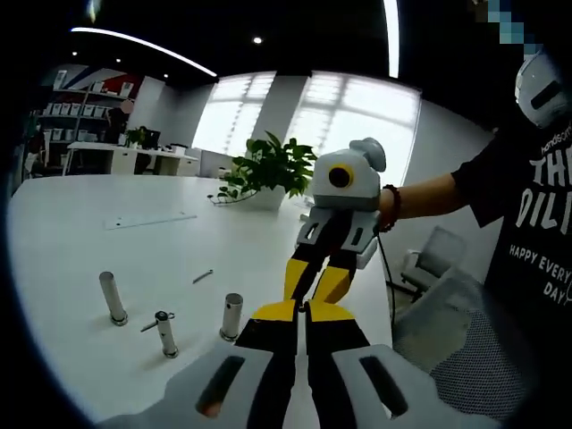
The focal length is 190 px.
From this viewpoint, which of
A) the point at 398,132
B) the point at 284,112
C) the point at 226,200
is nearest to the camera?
the point at 226,200

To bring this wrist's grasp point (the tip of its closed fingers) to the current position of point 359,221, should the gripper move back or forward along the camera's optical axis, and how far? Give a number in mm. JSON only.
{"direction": "forward", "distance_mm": 80}

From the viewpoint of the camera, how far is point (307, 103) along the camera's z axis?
255.4cm

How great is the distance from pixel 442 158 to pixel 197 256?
279.5 cm

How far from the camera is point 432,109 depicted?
186.9 cm

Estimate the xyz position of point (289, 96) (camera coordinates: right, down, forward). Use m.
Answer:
(-0.140, -1.941, 2.595)

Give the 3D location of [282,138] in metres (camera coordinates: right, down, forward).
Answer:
(-0.225, -1.187, 2.673)

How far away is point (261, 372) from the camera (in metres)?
0.046

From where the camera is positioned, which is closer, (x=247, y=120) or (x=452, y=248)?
(x=452, y=248)

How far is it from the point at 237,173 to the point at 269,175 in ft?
0.490

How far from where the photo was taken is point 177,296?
21.4cm

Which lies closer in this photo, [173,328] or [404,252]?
[173,328]

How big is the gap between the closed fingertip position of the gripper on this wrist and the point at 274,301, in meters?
0.196

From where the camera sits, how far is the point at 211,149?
3441 mm

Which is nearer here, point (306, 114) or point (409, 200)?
point (409, 200)

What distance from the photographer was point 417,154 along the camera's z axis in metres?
2.046

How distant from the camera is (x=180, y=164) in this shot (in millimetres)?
2743

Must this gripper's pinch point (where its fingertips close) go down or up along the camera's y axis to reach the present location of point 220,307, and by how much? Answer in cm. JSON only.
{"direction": "down", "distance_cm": 6.9}

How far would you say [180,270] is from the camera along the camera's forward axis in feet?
0.882

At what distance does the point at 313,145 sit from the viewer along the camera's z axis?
8.419 ft

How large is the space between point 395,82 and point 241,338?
315.9 cm

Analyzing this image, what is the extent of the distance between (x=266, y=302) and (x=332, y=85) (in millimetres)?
3100

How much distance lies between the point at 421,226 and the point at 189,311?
2560 mm

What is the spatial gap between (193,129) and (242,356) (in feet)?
16.034

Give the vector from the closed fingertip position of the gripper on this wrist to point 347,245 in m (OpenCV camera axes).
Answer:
(0.043, -0.033, 0.058)

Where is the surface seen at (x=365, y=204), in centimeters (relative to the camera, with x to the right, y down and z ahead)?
(7.4, -1.5, 19.6)

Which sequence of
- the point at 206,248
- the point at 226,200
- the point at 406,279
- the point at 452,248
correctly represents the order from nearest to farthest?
1. the point at 206,248
2. the point at 226,200
3. the point at 406,279
4. the point at 452,248
